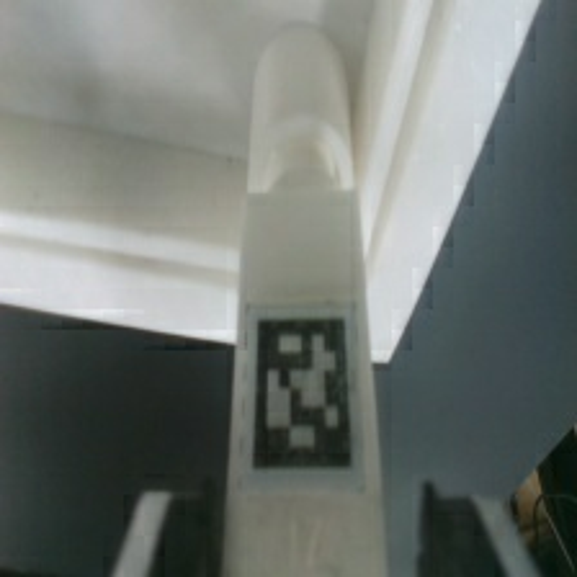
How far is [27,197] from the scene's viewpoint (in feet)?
0.442

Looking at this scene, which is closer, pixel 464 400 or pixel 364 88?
pixel 364 88

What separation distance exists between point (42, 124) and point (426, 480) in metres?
0.261

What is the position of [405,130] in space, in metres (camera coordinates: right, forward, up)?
(0.032, 0.117, 0.025)

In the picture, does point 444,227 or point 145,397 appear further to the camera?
point 145,397

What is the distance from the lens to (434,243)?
0.139 m

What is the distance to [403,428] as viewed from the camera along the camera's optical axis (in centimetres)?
25.9

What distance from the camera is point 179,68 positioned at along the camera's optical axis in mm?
138

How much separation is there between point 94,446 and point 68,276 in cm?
14.4

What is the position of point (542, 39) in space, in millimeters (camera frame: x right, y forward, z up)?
(83, 136, 46)

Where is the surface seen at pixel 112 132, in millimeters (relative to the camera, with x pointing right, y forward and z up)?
(-67, 151, 31)

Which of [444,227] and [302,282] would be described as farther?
[444,227]

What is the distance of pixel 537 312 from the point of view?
0.670ft

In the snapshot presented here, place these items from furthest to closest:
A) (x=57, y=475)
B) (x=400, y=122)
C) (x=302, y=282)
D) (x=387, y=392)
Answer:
(x=57, y=475)
(x=387, y=392)
(x=400, y=122)
(x=302, y=282)

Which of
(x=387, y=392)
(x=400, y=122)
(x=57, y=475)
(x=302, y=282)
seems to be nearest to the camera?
(x=302, y=282)

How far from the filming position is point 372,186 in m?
0.127

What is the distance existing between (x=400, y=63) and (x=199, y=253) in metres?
0.076

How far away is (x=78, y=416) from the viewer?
0.248m

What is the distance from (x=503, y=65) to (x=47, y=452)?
286 mm

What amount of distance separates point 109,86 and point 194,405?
0.425 ft

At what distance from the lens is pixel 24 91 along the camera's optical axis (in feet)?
0.465

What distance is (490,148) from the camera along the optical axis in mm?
157

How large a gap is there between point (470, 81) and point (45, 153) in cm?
13.8
